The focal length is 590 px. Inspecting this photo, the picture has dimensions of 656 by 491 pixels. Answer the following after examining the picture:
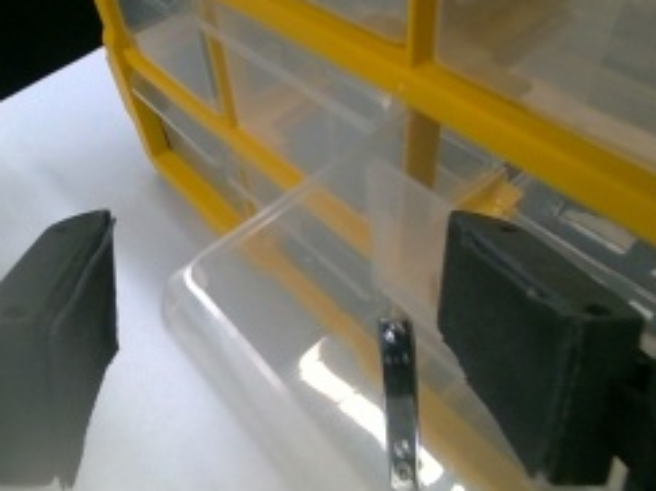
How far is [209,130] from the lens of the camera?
1.058 feet

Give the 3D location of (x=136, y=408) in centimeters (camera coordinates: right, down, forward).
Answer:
(-11.4, 9.7, 34.0)

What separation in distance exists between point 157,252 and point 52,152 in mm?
167

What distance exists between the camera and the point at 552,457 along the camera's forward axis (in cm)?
8.5

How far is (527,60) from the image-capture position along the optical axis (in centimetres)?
14.9

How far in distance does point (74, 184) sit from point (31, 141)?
0.084m

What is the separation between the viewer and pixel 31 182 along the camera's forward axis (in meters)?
0.465

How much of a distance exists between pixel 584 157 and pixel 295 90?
0.395 feet

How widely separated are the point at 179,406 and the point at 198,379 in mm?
19

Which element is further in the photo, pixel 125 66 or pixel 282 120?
pixel 125 66

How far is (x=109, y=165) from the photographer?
0.469 m

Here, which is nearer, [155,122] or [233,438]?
[233,438]

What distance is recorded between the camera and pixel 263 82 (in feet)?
0.826

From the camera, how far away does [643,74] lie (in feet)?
0.430

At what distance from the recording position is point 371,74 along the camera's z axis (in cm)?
18.4

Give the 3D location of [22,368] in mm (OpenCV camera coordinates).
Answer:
(-37, 15, 67)

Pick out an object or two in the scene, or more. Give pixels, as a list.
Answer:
- small metal strip (395, 411)
- clear drawer (306, 349)

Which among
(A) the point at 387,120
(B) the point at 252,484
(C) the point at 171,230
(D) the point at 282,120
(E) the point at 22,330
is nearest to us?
(E) the point at 22,330
